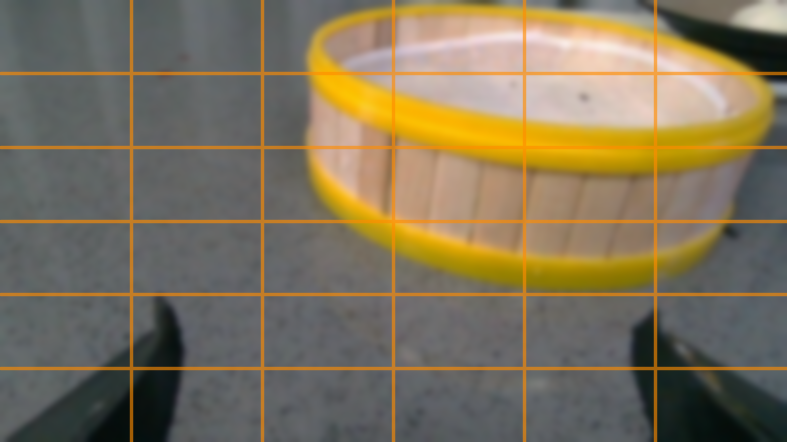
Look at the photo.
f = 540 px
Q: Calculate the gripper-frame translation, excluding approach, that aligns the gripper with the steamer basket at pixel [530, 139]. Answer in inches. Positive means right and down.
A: (+2.1, -0.1)
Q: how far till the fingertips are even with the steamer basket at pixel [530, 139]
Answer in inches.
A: 3.9
